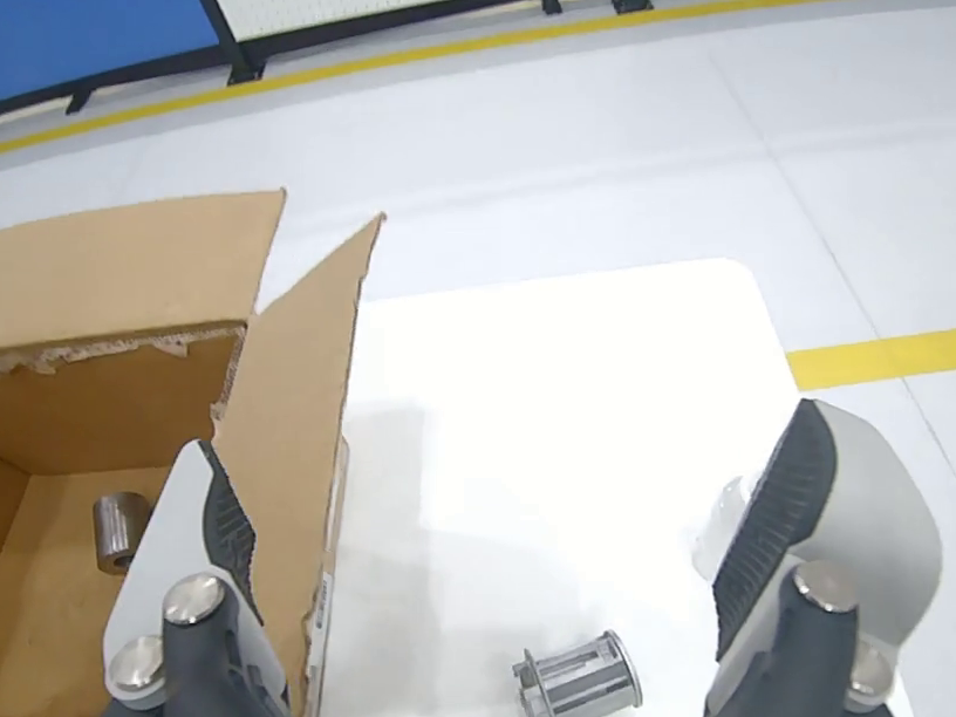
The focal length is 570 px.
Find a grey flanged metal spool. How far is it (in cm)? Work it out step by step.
Position in the image: (582, 682)
Endpoints: (522, 709), (630, 664)
Apparent size = √((630 − 522)² + (709 − 664)²) = 117 px
Actual size ≈ 6.8 cm
Distance = focal length × actual size / apparent size = 570 × 6.8 / 117 = 33.1 cm
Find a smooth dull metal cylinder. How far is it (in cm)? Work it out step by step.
Position in the image: (120, 519)
Endpoints: (102, 570), (127, 492)
Apparent size = √((127 − 102)² + (570 − 492)²) = 82 px
Actual size ≈ 5.8 cm
Distance = focal length × actual size / apparent size = 570 × 5.8 / 82 = 40.3 cm
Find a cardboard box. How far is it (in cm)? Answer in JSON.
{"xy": [47, 364], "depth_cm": 34.9}
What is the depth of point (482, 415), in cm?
46.2
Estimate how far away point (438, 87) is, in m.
1.95
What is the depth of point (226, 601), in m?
0.08
